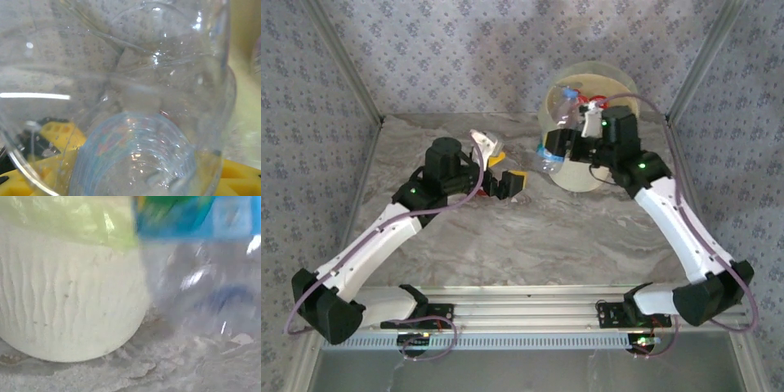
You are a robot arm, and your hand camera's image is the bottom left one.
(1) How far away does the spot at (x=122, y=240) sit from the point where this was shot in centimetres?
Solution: 27.7
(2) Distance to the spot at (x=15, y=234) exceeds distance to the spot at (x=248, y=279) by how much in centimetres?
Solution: 15.6
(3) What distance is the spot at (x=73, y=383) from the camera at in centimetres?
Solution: 43.8
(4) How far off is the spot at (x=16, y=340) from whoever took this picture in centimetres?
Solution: 43.4
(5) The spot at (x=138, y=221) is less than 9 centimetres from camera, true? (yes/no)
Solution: no
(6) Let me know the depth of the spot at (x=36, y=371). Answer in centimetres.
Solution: 44.1
